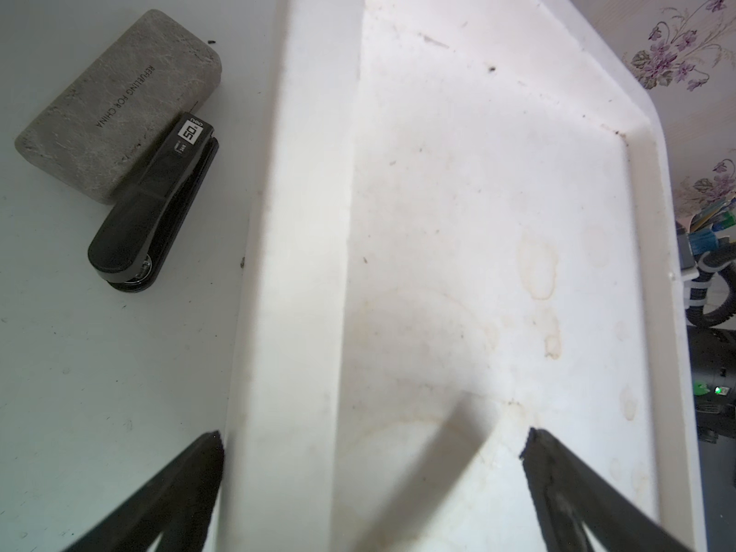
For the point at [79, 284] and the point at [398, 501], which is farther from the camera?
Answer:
The point at [79, 284]
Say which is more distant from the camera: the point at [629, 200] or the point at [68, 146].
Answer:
The point at [68, 146]
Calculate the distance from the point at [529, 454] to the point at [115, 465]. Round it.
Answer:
About 12 inches
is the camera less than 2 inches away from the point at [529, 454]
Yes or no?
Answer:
No
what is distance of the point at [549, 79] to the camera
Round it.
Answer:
About 5 inches
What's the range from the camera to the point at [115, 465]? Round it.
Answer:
About 10 inches
